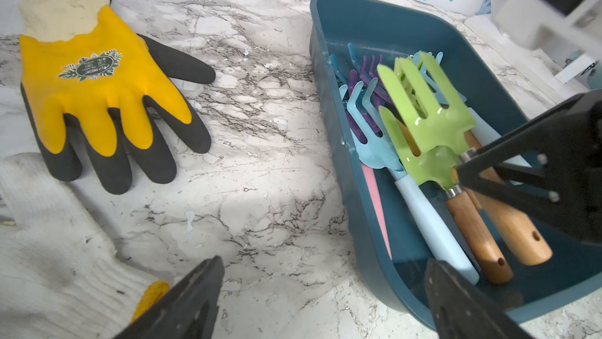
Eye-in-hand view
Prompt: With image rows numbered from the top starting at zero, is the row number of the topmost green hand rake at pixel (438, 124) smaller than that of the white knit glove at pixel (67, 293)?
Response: yes

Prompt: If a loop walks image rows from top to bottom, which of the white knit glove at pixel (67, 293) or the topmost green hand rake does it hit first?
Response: the topmost green hand rake

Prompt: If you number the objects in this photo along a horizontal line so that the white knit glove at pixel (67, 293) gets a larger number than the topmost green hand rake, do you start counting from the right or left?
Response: right

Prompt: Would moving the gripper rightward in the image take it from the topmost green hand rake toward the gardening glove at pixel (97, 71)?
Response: no

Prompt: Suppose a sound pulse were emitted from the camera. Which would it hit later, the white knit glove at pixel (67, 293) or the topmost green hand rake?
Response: the topmost green hand rake

